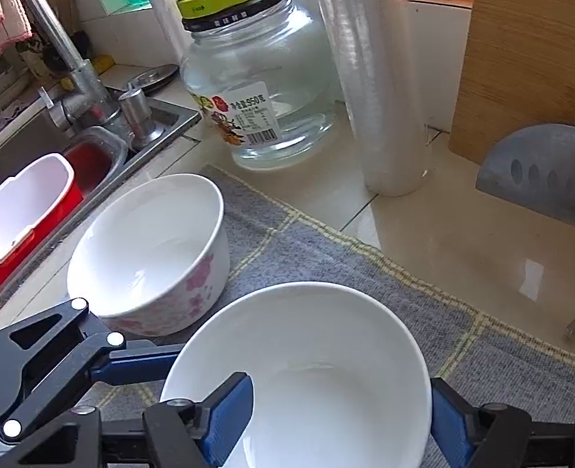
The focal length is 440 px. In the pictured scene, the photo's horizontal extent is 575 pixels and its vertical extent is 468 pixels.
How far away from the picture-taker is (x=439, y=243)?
249mm

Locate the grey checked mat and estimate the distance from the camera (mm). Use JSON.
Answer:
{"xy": [560, 380], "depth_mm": 168}

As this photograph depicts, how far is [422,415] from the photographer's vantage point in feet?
0.382

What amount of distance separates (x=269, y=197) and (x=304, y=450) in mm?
208

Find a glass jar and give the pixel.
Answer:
[259, 73]

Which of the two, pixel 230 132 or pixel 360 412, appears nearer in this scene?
pixel 360 412

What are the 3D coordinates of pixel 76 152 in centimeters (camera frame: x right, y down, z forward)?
(-29.5, -11.8, 55.9)

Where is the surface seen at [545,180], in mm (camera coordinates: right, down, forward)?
(115, -27, 173)

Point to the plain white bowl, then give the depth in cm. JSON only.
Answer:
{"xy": [303, 398], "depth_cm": 15.7}

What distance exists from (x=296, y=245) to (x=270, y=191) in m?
0.069

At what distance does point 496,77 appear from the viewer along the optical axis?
0.181m

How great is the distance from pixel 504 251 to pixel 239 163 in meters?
0.223

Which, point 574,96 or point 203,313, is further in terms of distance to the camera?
point 203,313

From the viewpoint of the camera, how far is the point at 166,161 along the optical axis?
419mm

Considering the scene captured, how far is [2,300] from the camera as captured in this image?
36.3 centimetres

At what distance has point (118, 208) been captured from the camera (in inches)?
11.39

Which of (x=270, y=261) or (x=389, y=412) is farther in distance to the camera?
(x=270, y=261)

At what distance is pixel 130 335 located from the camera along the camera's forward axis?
24.4 centimetres

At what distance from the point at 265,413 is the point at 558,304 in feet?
0.518

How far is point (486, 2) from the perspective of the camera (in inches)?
6.68
